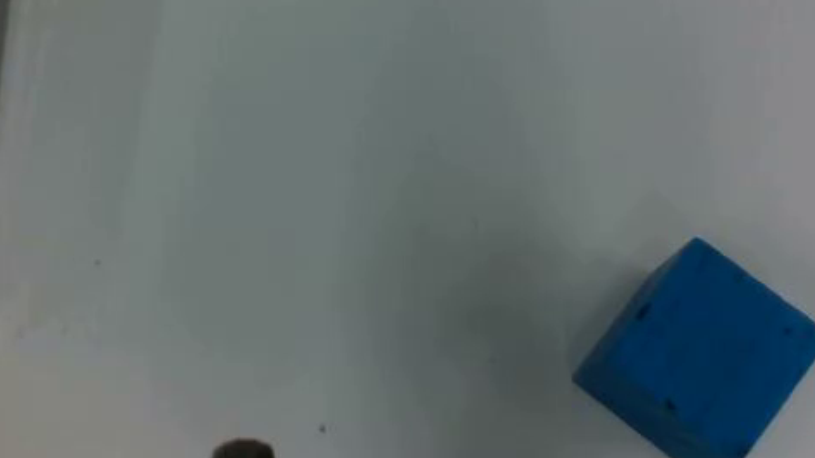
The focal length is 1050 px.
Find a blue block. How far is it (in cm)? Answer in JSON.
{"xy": [703, 349], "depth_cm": 30.9}
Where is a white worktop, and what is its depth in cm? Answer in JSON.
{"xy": [375, 97], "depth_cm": 39.1}
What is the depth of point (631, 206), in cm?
37.6
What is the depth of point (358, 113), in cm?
39.0
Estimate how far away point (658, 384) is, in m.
0.308
